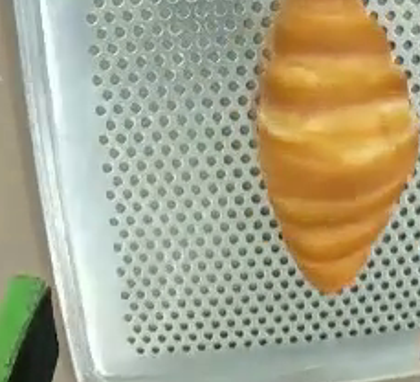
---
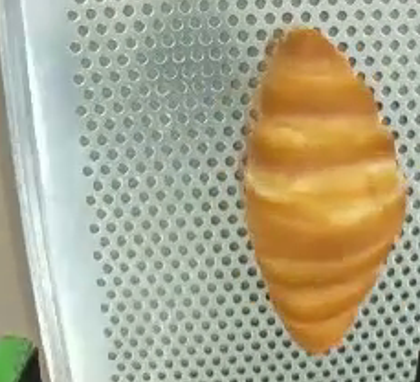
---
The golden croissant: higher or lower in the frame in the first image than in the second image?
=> higher
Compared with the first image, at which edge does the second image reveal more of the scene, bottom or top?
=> top
